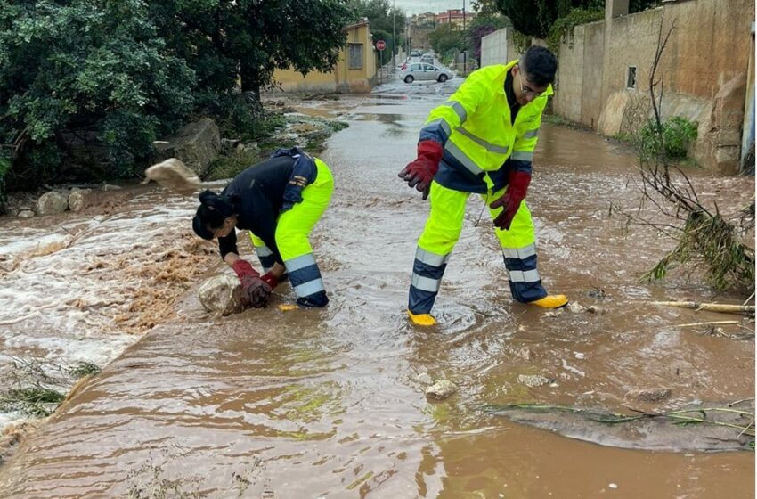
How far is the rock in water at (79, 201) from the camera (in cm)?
846.9
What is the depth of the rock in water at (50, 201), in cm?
834.4
